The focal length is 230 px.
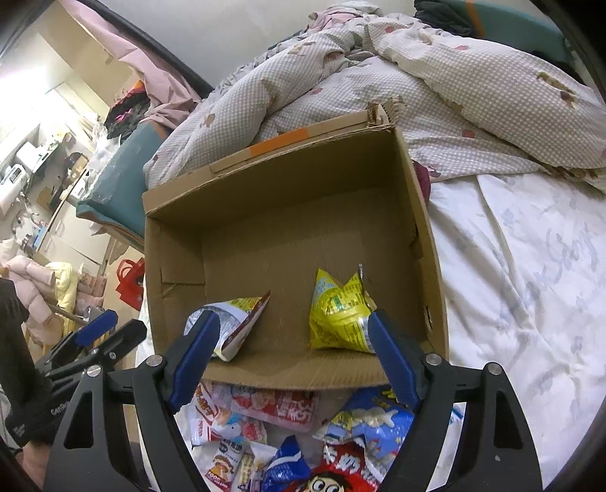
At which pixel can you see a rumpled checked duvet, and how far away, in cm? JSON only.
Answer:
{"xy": [435, 87], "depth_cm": 25.2}

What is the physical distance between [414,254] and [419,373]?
0.515 feet

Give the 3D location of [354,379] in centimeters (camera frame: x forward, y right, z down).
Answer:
(14.6, 4.4, 9.2)

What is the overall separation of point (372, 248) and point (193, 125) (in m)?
0.533

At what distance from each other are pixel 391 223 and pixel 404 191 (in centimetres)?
5.5

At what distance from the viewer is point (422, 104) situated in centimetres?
28.8

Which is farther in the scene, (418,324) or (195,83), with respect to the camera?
(195,83)

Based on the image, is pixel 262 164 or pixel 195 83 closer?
pixel 262 164

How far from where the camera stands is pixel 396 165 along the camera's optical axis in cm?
18.2

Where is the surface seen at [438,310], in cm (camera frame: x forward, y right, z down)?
(13.3, 9.8, 4.0)

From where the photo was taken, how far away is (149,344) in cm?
36.2

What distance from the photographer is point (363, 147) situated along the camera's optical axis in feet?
0.565

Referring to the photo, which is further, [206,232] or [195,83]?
[195,83]

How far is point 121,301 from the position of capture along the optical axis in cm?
142.5

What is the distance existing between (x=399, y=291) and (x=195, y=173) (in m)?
0.338

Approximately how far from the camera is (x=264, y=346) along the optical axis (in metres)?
0.260

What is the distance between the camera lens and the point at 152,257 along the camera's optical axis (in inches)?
9.39

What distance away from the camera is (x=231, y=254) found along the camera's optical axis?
30.3 cm
